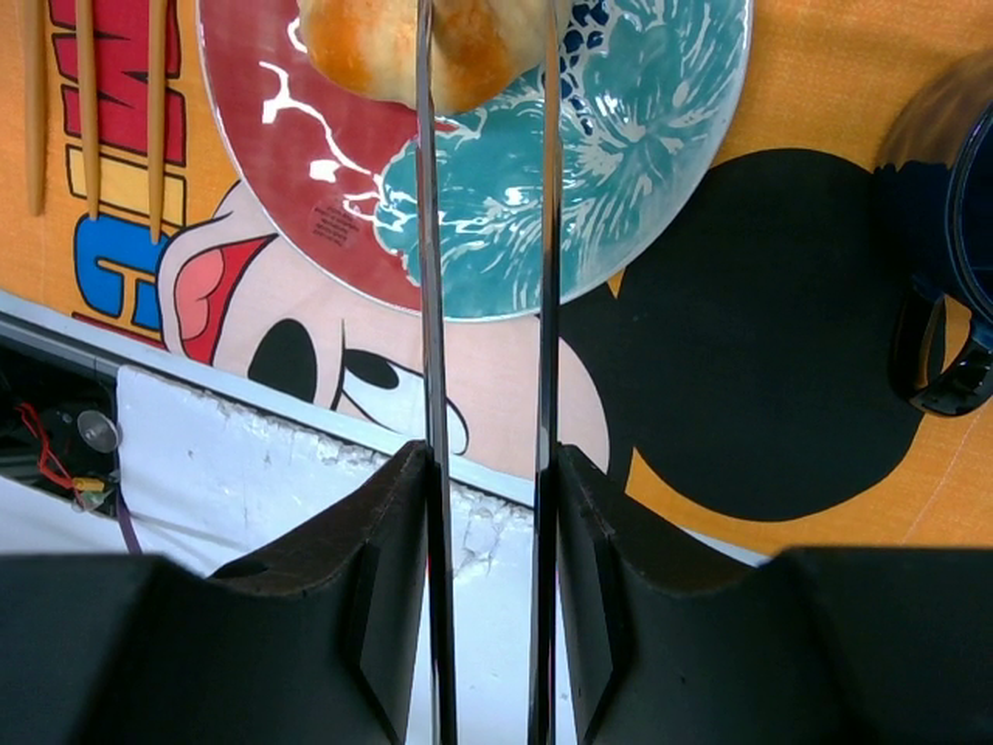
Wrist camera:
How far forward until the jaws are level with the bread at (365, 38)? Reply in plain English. Only counting the approach direction, the bread at (365, 38) is forward of the fingertip plane by 15.2 centimetres.
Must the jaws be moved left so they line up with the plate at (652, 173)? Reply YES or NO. NO
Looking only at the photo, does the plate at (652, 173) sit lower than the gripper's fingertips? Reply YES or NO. NO.
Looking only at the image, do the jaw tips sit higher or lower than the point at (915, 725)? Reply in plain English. The jaw tips are higher in the image.
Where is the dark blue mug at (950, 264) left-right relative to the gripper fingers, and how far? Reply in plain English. The left/right displacement of the dark blue mug at (950, 264) relative to the tool tip is 12.4 centimetres to the right.
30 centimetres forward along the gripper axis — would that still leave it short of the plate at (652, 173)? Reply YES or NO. NO
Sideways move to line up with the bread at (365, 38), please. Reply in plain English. The lateral offset of the bread at (365, 38) from the gripper fingertips is 4.7 centimetres to the left.
